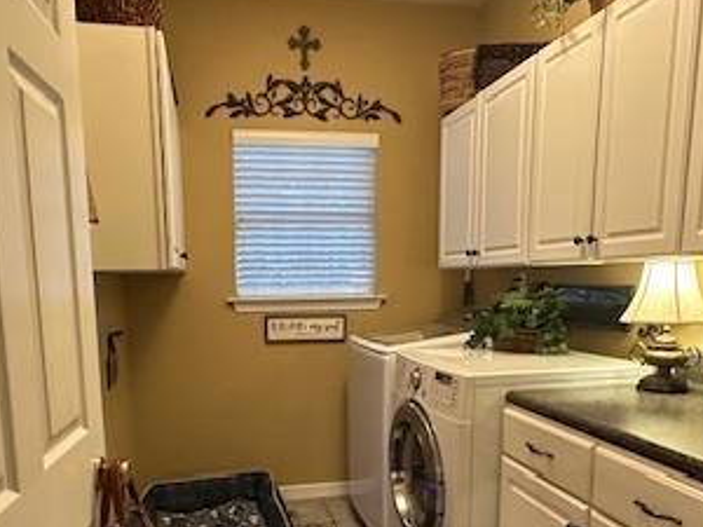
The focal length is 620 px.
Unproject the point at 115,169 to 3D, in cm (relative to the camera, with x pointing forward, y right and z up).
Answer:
(222, -83, 30)

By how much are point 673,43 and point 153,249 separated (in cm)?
171

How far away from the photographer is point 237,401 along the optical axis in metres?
3.45

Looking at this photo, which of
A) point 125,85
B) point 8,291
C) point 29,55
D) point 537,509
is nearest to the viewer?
point 8,291

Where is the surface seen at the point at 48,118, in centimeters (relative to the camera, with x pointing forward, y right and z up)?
(108, -51, 23)

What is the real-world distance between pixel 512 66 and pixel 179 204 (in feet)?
5.33

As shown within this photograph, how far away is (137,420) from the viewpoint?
3.29 metres

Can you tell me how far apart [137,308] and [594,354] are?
2.30m

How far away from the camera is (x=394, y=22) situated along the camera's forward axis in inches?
146

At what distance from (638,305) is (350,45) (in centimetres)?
233

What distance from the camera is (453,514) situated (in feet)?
6.48

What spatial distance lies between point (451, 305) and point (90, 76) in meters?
2.32

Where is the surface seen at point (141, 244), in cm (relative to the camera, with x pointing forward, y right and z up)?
(224, -76, 5)

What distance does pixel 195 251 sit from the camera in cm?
342

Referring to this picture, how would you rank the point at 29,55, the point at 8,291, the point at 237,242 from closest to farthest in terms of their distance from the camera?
the point at 8,291 < the point at 29,55 < the point at 237,242

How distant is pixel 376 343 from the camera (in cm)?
302

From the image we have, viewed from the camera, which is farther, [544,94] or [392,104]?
[392,104]

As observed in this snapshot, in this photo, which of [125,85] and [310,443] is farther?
[310,443]

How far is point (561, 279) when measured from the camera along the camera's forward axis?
284cm

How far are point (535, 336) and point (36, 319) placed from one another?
196cm

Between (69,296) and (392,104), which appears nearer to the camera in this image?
(69,296)

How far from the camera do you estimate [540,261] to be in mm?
2385

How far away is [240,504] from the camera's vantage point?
3.05 m
